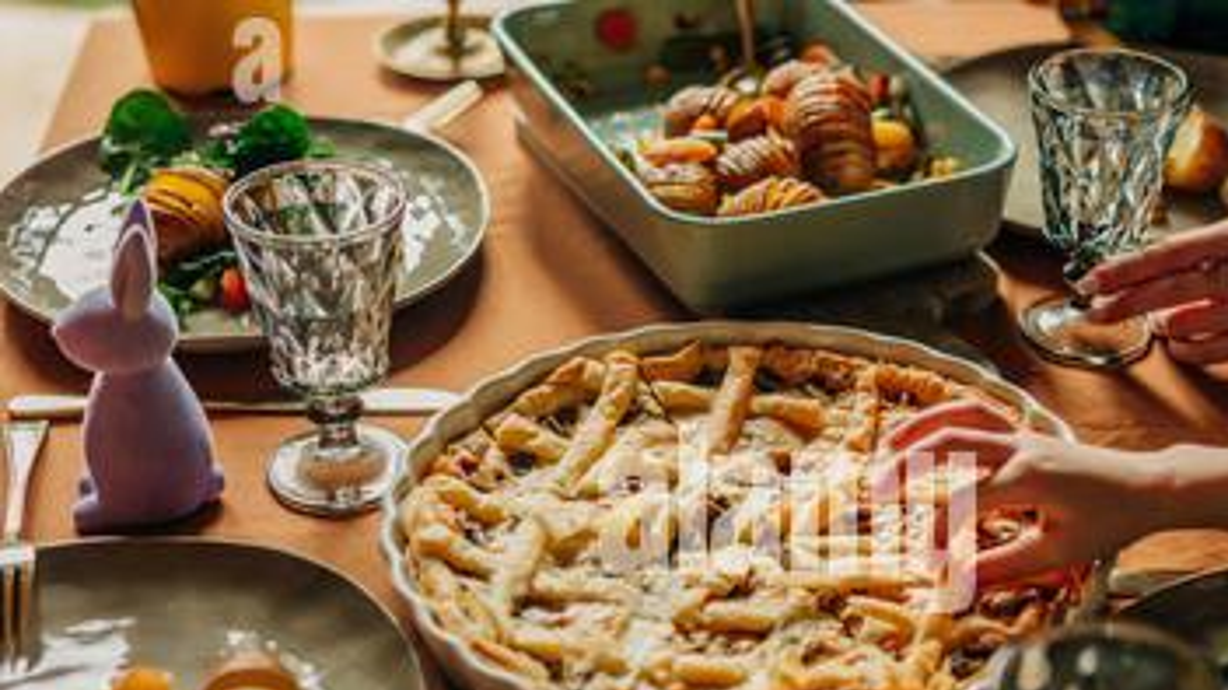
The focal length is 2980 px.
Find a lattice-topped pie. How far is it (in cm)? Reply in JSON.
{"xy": [704, 541], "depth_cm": 126.4}
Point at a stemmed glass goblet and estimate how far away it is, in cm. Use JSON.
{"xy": [323, 316], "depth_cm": 128.8}
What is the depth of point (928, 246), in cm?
144.5
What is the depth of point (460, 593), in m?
1.219
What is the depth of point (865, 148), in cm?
148.9
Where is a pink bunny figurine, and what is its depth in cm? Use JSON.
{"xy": [138, 397], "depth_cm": 126.3}
